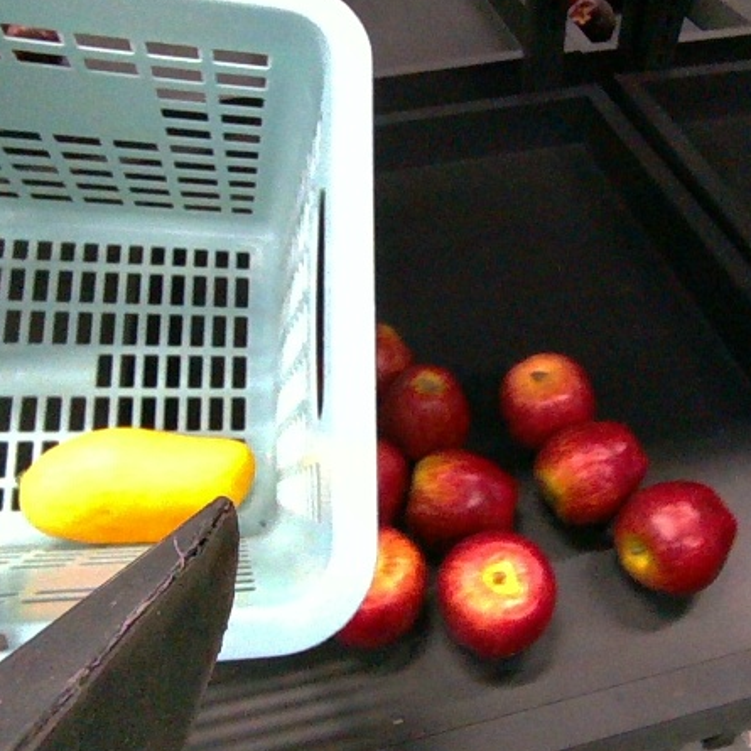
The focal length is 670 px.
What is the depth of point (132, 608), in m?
0.074
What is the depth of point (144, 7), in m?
0.271
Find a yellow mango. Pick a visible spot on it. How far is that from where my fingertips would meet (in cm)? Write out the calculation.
Where the fingertips would meet: at (510, 527), depth ≈ 10.0 cm
Yellow mango: at (135, 481), depth ≈ 34.7 cm
Forward = object depth - fingertip depth = 34.7 - 10.0 = 24.7 cm
Right of the fingertips ≈ -17.5 cm
Down from the fingertips ≈ 3.2 cm
Straight-line distance = sqrt(forward^2 + right^2 + down^2) = sqrt(24.7^2 + (-17.5)^2 + 3.2^2) = 30.4 cm
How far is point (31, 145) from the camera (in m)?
0.352
